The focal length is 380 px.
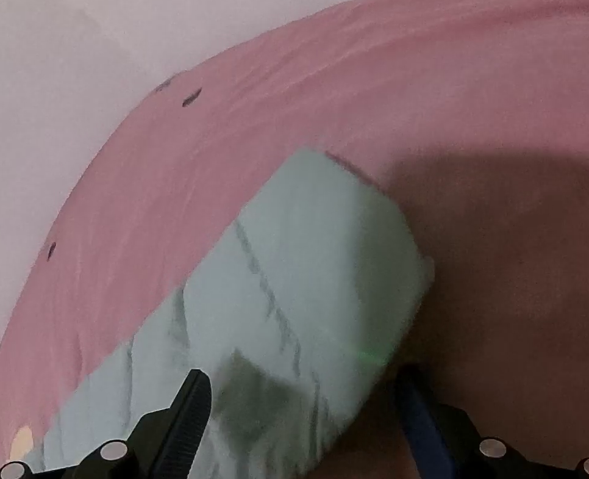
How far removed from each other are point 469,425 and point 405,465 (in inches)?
1.31

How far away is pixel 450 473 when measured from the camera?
2.36 inches

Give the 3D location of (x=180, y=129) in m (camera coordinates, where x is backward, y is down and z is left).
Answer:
(-0.402, -0.128, 0.130)

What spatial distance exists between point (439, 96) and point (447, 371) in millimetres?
140

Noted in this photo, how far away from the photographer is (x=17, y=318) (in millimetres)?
515

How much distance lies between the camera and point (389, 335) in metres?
0.11

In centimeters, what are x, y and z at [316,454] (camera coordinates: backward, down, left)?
(-10.0, 6.5, -0.6)

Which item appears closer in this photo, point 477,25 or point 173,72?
point 477,25

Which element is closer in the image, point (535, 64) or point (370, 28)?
point (535, 64)

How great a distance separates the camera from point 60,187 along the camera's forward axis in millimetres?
631

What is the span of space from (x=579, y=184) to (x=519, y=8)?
15.7 cm

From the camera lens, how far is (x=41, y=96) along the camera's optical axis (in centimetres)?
57.3

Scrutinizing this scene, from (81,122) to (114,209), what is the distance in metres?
0.38

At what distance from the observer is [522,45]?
159 mm

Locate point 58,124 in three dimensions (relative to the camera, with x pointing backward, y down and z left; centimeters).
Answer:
(-60.8, -23.9, 46.2)

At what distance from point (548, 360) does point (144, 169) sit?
0.42 metres

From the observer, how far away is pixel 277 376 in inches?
4.58

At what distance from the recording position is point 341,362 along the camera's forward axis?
10.6 cm

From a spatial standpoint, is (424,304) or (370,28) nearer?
(424,304)

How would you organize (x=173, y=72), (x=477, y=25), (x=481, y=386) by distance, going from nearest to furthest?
(x=481, y=386) < (x=477, y=25) < (x=173, y=72)

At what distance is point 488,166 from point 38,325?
0.52 meters

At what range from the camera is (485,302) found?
10.6 centimetres

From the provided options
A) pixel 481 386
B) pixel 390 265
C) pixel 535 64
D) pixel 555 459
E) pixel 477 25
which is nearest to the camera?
pixel 555 459
